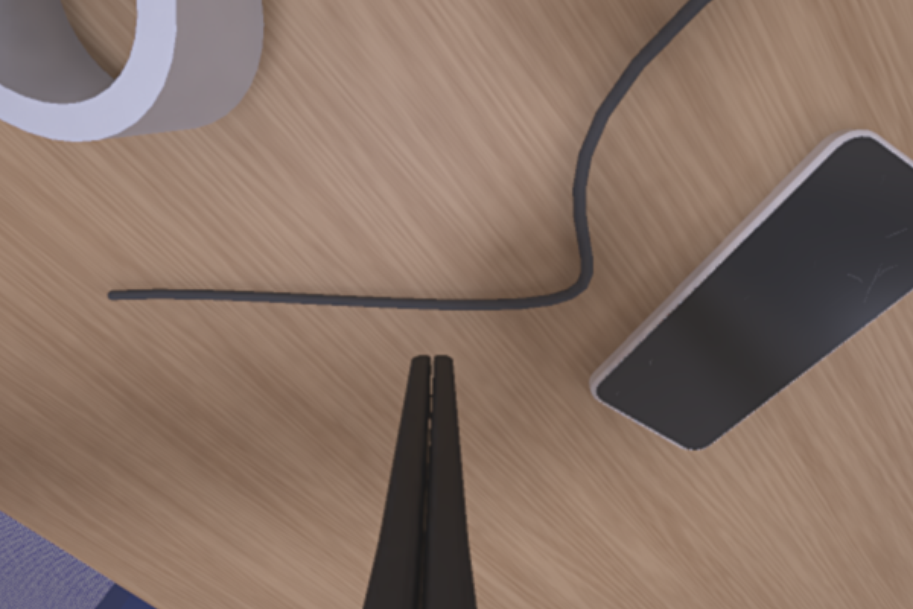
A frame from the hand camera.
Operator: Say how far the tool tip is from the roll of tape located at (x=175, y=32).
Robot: About 12.5 cm.
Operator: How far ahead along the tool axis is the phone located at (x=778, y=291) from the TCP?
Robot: About 5.6 cm.
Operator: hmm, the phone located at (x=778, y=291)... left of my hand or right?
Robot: Right.
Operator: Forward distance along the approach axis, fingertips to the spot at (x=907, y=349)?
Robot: About 5.0 cm.
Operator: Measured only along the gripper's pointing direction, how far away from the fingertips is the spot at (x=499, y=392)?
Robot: About 5.8 cm.
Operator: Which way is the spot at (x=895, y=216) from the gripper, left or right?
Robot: Right.
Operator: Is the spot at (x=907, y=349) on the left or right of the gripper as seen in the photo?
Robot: Right.
